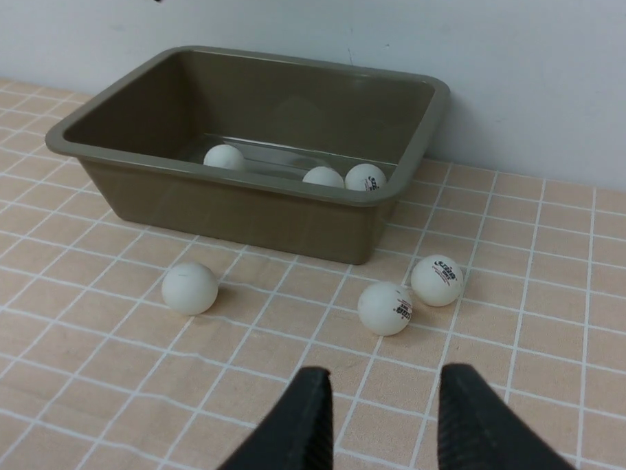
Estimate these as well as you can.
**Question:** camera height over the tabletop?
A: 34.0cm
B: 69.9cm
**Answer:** A

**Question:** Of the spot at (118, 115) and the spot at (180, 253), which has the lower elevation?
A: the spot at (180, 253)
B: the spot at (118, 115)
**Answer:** A

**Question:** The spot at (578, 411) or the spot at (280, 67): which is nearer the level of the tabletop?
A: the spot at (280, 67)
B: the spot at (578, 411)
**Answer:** B

